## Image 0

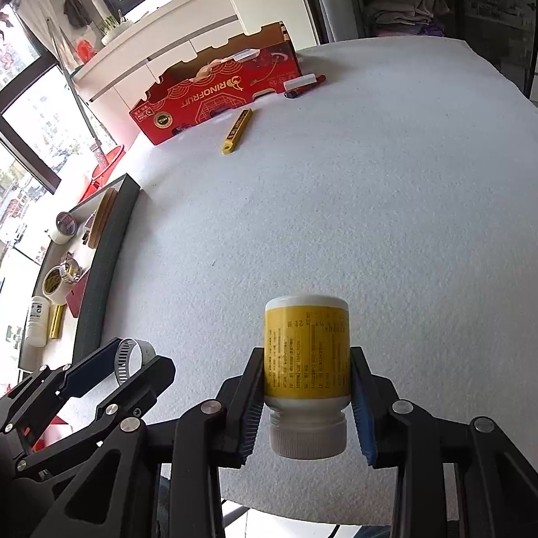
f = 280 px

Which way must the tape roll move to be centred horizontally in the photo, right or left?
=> right
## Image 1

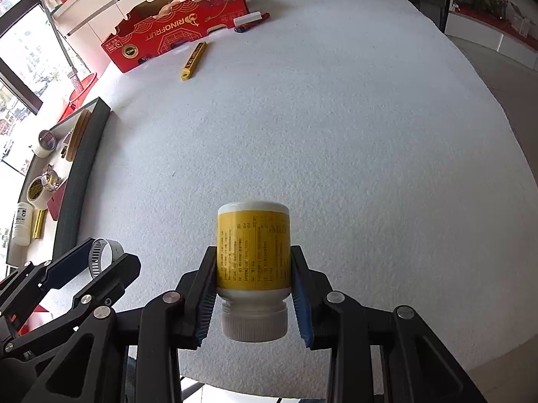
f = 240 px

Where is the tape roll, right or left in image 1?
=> left
